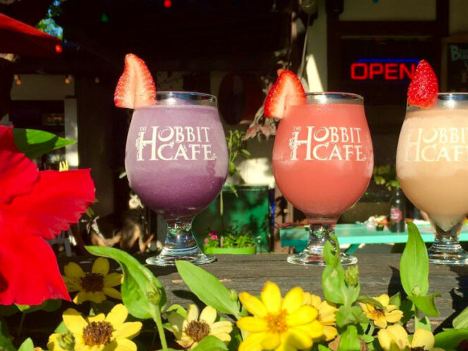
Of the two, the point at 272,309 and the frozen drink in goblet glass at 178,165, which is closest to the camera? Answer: the point at 272,309
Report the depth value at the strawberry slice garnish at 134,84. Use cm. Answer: 73.7 centimetres
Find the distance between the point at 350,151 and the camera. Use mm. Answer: 707 millimetres
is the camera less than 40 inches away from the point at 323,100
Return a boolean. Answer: true
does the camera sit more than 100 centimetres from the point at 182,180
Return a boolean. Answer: false
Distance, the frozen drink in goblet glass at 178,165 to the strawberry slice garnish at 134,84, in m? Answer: 0.107 metres
